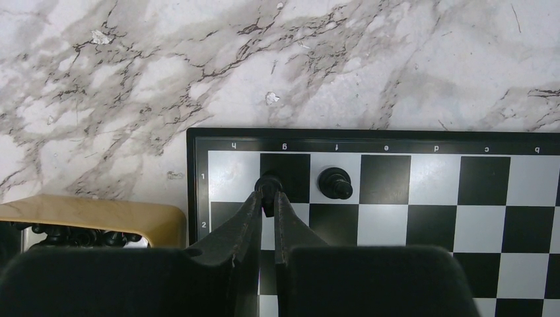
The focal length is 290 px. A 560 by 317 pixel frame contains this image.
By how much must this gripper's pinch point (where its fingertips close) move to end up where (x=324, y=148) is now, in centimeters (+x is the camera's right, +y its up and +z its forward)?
(3.3, 2.7, 2.9)

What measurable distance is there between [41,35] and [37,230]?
0.13 m

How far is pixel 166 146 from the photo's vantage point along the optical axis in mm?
196

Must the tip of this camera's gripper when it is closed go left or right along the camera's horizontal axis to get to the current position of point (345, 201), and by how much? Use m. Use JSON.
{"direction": "right", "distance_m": 0.047}

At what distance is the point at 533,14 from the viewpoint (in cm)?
18.5

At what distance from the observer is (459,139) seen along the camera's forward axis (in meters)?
0.18

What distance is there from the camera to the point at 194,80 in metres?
0.19

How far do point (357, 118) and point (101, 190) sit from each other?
185 millimetres

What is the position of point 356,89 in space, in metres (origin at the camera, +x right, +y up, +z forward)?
(0.049, 0.048, 0.191)

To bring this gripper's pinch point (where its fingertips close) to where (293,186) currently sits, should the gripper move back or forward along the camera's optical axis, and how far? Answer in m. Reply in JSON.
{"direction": "forward", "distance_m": 0.032}

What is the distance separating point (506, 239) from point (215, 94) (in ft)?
0.70

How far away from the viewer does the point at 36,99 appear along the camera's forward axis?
19.4 cm

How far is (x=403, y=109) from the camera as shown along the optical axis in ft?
0.63

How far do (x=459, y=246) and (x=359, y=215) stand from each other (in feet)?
0.23

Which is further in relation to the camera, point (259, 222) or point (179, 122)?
point (179, 122)

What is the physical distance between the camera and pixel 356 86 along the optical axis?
0.626 ft

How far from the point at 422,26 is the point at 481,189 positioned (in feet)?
0.37

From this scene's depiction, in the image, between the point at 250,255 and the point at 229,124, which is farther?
the point at 229,124

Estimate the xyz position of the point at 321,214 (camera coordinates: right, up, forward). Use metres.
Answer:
(0.025, -0.034, 0.183)

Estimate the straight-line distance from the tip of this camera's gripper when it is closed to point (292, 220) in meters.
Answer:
0.05

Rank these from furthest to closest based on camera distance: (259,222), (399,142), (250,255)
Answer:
(399,142), (259,222), (250,255)

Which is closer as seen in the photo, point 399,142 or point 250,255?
point 250,255

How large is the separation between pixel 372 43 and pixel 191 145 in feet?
0.44

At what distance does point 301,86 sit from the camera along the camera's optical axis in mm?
191

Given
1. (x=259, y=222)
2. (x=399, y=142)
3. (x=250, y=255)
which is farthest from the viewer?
(x=399, y=142)

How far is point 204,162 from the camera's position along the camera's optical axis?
0.18 metres

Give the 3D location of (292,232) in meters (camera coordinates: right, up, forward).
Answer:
(0.003, -0.022, 0.090)
